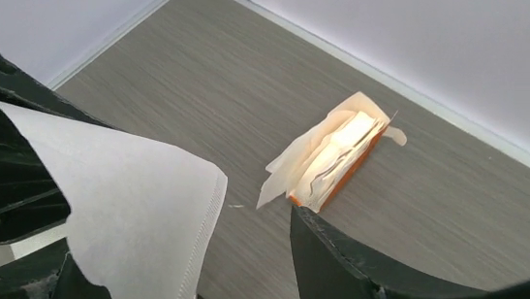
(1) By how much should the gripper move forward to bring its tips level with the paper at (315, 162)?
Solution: 245 millimetres from the fingertips.
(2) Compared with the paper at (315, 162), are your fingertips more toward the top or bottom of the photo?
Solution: The fingertips are nearer the bottom of the photo than the paper at (315, 162).
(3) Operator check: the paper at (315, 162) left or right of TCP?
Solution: Right for the paper at (315, 162).
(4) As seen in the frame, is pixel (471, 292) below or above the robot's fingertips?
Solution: In the frame, pixel (471, 292) is below the robot's fingertips.
